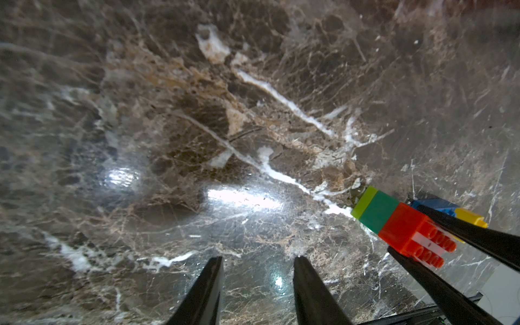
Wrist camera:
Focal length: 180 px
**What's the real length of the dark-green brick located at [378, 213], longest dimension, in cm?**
3.2cm.

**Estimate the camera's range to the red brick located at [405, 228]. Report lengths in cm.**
13.8cm.

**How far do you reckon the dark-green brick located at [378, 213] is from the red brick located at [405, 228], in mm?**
21mm.

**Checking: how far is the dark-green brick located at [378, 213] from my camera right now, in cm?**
15.7cm.

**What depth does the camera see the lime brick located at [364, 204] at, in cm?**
16.8cm.

